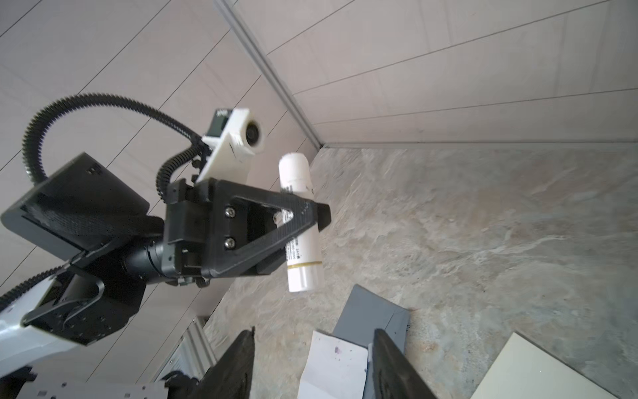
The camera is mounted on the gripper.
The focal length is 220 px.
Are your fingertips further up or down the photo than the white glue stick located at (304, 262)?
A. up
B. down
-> B
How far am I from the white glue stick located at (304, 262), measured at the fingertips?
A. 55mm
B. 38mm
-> A
